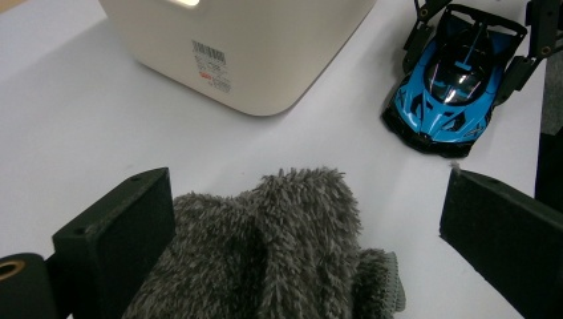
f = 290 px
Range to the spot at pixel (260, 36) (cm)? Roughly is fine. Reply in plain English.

The range from the camera to the spot at pixel (260, 36) is 15 cm.

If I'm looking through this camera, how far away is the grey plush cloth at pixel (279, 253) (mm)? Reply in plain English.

The grey plush cloth at pixel (279, 253) has a depth from the camera of 90 mm.

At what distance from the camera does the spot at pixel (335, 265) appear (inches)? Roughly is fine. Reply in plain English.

Relative to the camera, the spot at pixel (335, 265) sits at a depth of 4 in.

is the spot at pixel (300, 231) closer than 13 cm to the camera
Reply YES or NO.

YES

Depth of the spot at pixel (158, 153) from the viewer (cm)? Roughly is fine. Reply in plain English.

Relative to the camera, the spot at pixel (158, 153) sits at a depth of 21 cm.

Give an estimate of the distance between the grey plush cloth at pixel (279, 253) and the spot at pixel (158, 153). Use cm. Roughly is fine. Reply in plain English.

Measured point to point, the grey plush cloth at pixel (279, 253) and the spot at pixel (158, 153) are 16 cm apart.

